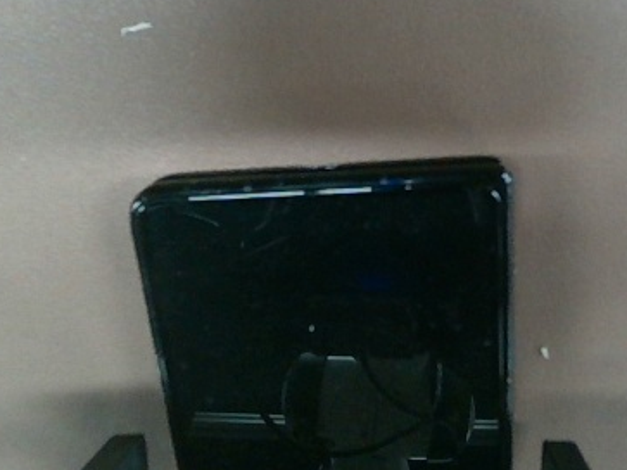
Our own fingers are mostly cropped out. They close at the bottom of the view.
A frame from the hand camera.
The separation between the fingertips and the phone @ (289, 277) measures 0.06 m.
